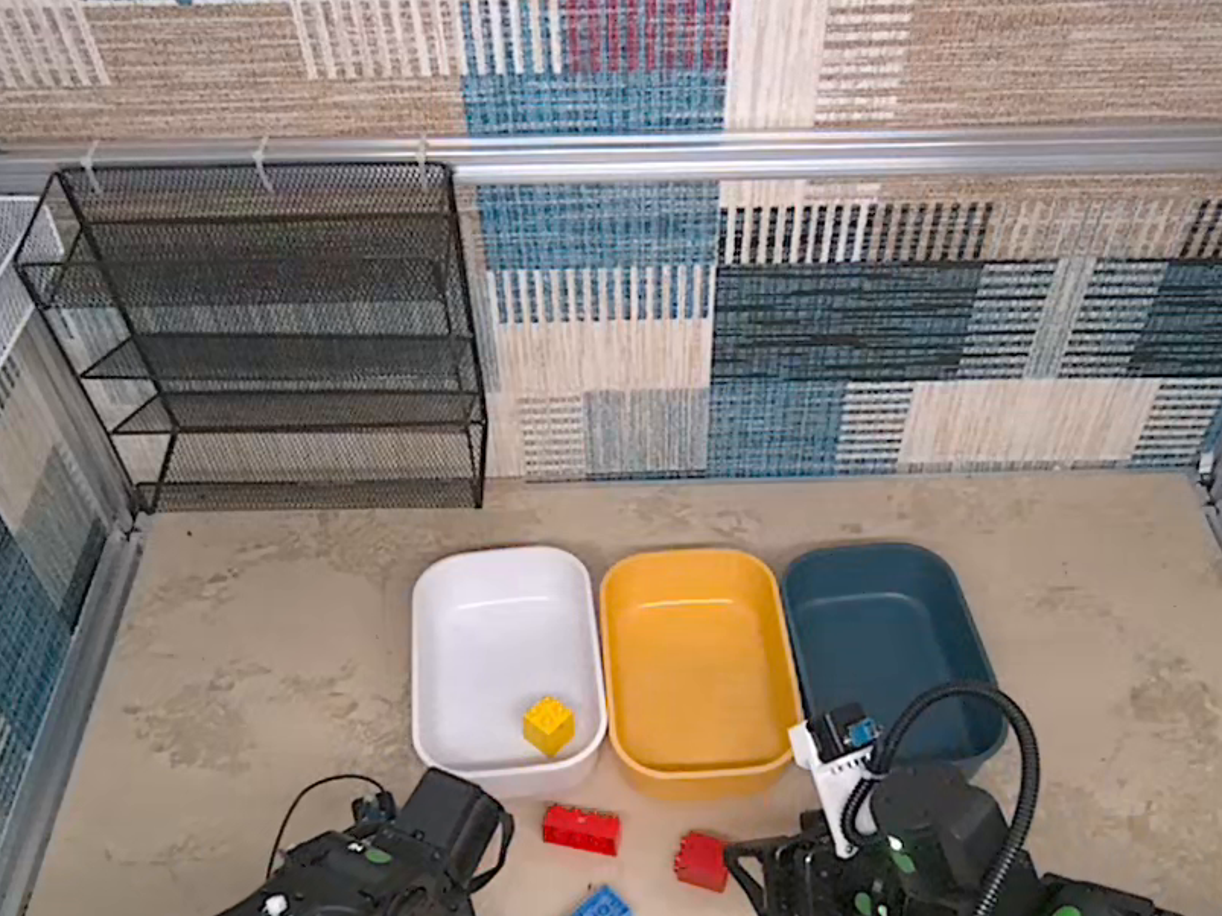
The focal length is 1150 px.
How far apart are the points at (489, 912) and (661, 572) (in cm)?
34.4
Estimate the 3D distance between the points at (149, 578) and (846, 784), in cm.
76.9
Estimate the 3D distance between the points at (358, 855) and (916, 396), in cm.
78.1
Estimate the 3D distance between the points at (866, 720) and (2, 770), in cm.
78.6
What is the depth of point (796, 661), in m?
1.007
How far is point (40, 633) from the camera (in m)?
1.114
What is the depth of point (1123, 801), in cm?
99.8
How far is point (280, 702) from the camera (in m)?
1.064
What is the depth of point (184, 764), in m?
1.023
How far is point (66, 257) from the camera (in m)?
0.945
